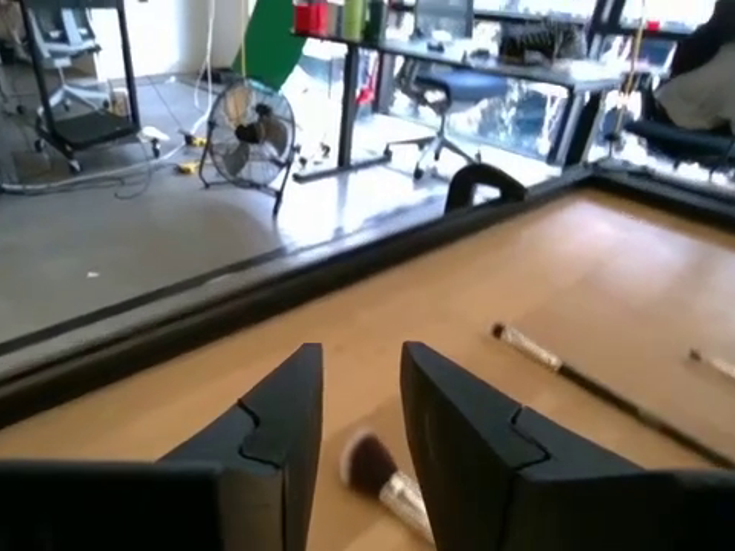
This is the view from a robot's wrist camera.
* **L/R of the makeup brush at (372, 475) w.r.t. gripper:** Right
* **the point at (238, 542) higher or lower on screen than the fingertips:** Lower
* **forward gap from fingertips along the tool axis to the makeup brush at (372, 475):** 84 mm
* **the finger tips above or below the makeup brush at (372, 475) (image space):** Above
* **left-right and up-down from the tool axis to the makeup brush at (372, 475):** Right: 19 mm and down: 104 mm
